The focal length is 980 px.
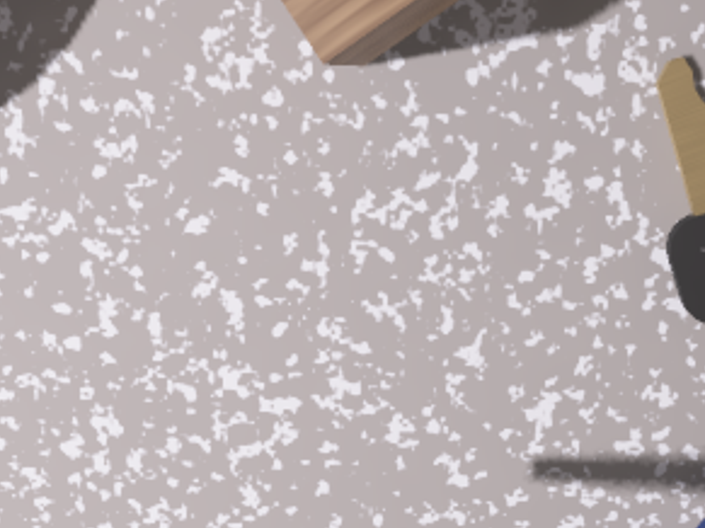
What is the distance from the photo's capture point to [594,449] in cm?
19.0

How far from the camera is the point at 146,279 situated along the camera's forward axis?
0.193 m

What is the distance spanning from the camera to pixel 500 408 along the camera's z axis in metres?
0.191

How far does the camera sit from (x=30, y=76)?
188mm

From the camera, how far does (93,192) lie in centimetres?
19.1

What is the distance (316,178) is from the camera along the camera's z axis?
0.186m

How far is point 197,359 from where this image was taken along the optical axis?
19.5cm
